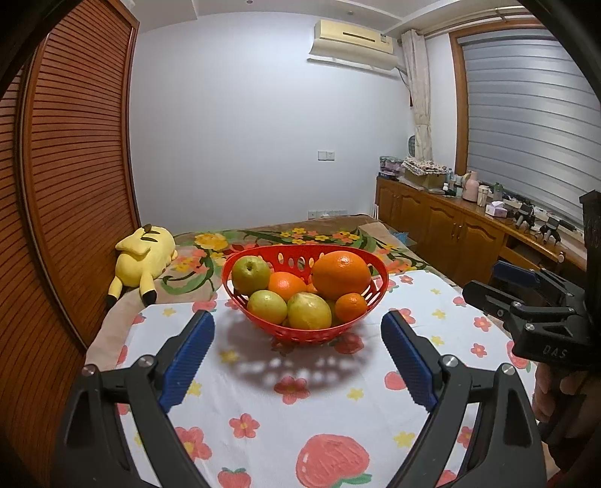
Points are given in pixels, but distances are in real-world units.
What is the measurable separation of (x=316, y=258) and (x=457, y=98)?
2124 mm

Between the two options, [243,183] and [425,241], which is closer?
[425,241]

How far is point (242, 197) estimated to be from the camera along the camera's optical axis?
207.0 cm

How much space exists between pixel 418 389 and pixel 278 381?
0.242 m

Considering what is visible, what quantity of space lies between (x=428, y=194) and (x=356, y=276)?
64.91 inches

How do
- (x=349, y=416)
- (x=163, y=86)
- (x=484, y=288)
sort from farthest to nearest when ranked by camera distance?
(x=163, y=86), (x=349, y=416), (x=484, y=288)

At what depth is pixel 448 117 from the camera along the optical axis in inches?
60.57

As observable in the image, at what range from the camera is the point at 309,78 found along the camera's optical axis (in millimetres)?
1703

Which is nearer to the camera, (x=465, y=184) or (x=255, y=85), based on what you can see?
(x=465, y=184)

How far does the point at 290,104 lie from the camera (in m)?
1.791

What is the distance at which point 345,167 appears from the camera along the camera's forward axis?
2180mm

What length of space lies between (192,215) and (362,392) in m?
2.130

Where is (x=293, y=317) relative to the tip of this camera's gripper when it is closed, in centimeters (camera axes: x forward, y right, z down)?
(16.4, -0.7, 5.5)

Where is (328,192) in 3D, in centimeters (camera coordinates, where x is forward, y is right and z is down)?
(225.9, 30.2, -57.1)

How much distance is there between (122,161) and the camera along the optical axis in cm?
83.2

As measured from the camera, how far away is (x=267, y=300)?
0.967 feet

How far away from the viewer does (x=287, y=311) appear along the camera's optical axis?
1.001 ft

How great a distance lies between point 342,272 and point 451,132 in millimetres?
2122

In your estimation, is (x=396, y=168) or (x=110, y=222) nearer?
(x=110, y=222)

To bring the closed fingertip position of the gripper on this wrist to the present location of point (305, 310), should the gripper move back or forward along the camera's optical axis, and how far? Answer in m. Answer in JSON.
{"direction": "forward", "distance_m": 0.161}

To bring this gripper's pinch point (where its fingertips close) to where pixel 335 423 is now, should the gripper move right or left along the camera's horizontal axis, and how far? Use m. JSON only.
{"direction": "right", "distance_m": 0.044}

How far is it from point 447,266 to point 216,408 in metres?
1.750

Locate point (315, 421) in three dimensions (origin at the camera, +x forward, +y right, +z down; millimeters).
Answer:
(214, 19, 200)

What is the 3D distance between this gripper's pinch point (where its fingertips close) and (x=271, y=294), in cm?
17.7

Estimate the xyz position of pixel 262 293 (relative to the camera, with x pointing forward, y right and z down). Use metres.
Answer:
(0.299, -0.048, 0.059)

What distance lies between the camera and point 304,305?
0.973 feet

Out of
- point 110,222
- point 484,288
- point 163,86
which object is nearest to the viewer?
point 484,288
